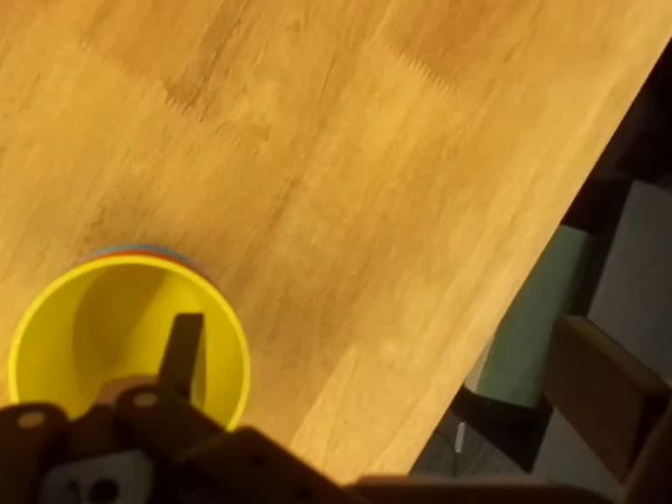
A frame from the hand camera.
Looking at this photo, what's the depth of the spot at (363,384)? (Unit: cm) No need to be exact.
roughly 36 centimetres
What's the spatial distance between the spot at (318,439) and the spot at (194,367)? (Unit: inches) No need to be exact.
roughly 10 inches
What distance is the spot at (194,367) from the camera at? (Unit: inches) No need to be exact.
roughly 5 inches
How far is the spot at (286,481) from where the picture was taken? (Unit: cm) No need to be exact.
roughly 9 centimetres
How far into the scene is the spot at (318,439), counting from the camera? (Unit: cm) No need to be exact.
roughly 36 centimetres
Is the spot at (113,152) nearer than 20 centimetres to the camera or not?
no
